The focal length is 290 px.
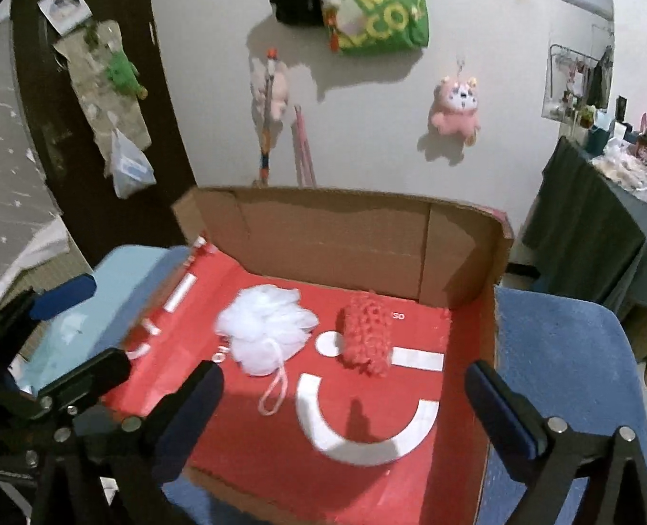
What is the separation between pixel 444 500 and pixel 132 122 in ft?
5.211

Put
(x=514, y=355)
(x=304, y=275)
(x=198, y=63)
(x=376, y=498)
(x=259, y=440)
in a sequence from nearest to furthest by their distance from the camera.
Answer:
(x=376, y=498), (x=259, y=440), (x=514, y=355), (x=304, y=275), (x=198, y=63)

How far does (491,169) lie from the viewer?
3.251ft

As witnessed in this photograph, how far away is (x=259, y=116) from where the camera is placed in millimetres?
1193

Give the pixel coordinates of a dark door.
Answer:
[79,105]

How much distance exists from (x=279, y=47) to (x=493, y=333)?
48.57 inches

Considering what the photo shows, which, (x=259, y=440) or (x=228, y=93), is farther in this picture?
(x=228, y=93)

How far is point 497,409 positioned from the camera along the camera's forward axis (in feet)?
0.235

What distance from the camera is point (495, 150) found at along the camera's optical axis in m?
0.934

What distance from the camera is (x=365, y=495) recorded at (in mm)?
182

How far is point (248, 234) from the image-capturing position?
0.349 meters

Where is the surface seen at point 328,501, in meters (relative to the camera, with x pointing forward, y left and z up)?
(0.180, 0.000, -0.195)

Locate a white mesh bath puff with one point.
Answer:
(266, 331)

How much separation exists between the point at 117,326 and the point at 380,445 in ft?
1.330

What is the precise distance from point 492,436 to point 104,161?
1477mm

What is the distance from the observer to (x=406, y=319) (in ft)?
1.020

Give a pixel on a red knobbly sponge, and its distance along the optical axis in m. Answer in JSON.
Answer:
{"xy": [366, 335], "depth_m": 0.256}

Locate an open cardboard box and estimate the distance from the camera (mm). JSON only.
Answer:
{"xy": [332, 235], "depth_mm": 305}

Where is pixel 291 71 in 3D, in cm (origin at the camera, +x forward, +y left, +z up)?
(100.5, 14.4, 78.0)

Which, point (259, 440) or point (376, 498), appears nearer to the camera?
point (376, 498)

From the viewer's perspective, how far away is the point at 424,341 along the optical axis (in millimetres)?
288
